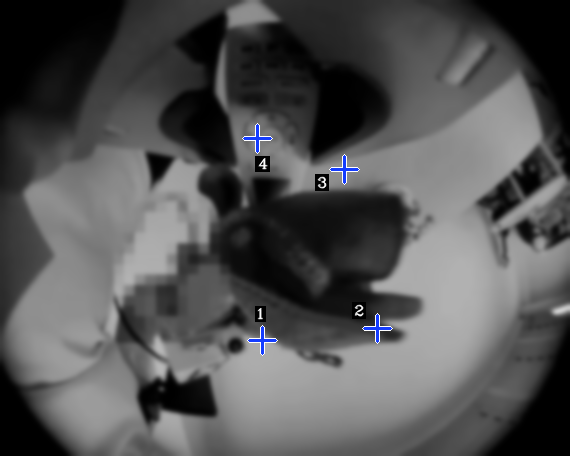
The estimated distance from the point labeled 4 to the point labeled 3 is 27.4 cm.
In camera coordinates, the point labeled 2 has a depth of 3.4 cm.
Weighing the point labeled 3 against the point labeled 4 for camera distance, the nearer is the point labeled 4.
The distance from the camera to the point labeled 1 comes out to 57.3 cm.
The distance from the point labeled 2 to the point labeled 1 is 78.2 cm.
